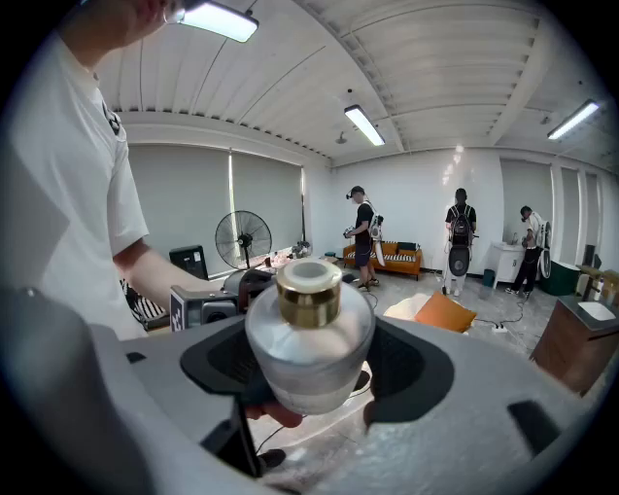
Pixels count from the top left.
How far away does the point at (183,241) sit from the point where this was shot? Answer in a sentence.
The distance from the camera to the point at (183,241) is 6.2 feet.
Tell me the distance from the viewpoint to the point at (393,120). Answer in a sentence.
The distance from the camera to the point at (393,120) is 5.9 feet.
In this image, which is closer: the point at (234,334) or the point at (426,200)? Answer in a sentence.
Out of the point at (234,334) and the point at (426,200), closest to the camera is the point at (234,334).
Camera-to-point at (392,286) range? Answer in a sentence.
From where the picture was taken, the point at (392,286) is about 8.4 feet away.
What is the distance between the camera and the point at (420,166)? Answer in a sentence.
From the lens, the point at (420,166) is about 8.5 feet away.
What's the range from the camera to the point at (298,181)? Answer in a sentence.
The distance from the camera to the point at (298,181) is 11.3 feet.
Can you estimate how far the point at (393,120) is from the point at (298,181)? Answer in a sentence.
The actual distance between the point at (298,181) and the point at (393,120) is close to 7.9 feet.
